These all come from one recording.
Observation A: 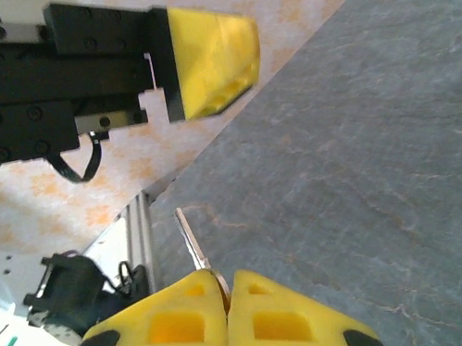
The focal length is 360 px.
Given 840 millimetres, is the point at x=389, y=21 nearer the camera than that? yes
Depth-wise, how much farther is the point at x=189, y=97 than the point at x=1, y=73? approximately 35 millimetres
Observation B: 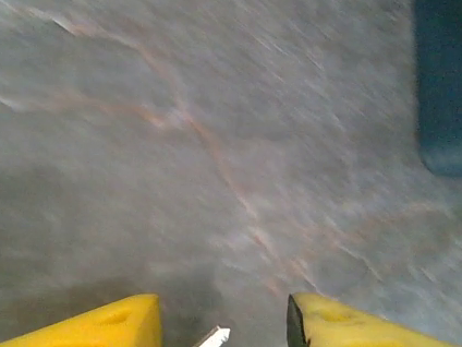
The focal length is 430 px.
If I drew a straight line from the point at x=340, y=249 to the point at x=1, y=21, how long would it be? approximately 107 millimetres
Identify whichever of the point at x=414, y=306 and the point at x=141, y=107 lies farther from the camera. the point at x=414, y=306
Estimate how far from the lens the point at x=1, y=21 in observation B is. approximately 91 millimetres
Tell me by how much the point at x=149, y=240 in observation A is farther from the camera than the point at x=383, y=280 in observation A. approximately 312 millimetres
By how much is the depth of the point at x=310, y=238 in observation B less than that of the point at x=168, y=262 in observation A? 416 millimetres
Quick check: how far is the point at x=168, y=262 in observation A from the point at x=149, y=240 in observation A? approximately 87 millimetres
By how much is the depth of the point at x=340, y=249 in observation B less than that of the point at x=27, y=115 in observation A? 24 millimetres
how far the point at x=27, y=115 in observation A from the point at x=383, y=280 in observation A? approximately 283 millimetres
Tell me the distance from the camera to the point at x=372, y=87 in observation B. approximately 141 millimetres
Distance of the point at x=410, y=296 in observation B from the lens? approximately 140 millimetres
